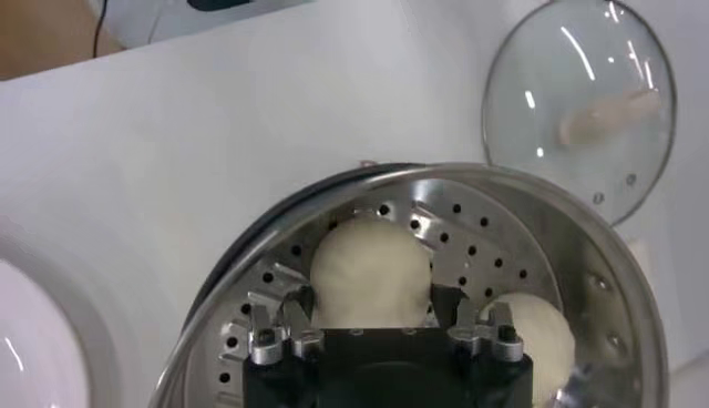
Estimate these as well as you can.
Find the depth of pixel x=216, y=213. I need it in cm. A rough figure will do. 36 centimetres.
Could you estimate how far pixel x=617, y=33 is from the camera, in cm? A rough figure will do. 45 centimetres.
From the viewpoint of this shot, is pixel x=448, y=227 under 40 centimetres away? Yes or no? Yes.
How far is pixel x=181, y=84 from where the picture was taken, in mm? 342 millimetres.
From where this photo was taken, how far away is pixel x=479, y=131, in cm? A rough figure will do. 42 centimetres.
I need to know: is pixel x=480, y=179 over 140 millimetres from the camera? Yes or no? Yes.
